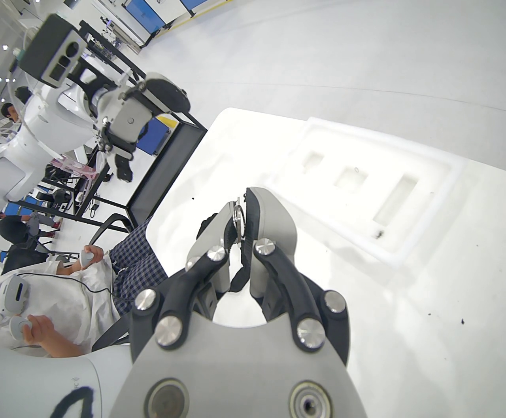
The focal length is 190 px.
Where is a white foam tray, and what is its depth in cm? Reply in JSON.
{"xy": [376, 187], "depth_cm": 33.5}
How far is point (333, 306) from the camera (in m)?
0.067
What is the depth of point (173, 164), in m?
1.184
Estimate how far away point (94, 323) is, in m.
0.663
